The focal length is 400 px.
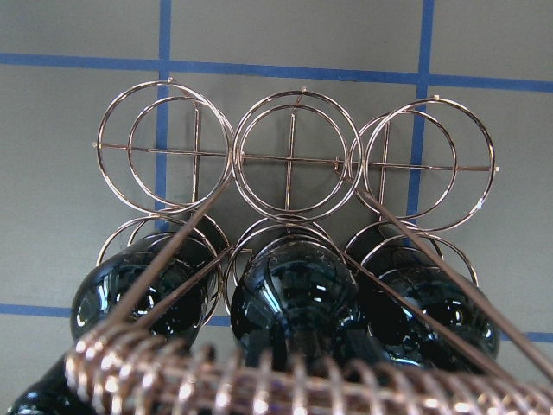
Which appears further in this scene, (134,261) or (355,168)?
(355,168)

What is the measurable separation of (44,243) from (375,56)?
1.175 ft

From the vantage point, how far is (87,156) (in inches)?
14.73

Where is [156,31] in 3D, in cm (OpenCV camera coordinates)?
(-11.3, -15.7, 36.1)

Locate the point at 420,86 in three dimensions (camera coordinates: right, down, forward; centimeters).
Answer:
(12.7, -10.8, 36.5)

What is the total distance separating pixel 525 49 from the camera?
0.361m

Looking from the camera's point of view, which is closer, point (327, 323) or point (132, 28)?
point (327, 323)

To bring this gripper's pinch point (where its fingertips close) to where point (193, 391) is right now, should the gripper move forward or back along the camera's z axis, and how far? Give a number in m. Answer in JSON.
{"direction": "back", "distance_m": 0.053}

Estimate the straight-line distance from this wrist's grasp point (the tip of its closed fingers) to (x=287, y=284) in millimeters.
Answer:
36

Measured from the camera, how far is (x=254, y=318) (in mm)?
187

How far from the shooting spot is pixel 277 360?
0.475ft

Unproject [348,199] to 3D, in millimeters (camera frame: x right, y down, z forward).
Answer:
(63, -5, 375)

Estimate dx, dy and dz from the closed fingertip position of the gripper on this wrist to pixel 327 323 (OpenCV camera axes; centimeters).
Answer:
(0.9, -1.0, 0.9)

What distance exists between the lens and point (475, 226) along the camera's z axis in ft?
1.245

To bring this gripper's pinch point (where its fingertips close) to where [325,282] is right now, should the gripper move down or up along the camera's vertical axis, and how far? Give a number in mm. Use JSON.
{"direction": "up", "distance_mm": 24}

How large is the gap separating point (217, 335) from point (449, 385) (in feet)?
1.006

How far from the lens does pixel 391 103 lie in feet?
1.202

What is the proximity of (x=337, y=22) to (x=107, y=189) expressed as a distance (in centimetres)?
26.2

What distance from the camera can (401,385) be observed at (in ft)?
0.355

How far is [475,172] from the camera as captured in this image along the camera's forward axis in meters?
0.373

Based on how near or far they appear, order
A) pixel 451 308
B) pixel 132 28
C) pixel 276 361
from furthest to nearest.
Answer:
1. pixel 132 28
2. pixel 451 308
3. pixel 276 361

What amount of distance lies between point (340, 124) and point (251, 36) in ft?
0.373

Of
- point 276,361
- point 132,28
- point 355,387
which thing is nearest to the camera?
point 355,387

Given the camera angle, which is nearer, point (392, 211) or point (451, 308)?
point (451, 308)

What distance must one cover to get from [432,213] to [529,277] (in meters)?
0.116

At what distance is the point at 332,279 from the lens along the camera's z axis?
190 mm

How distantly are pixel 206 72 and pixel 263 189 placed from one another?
0.119 m
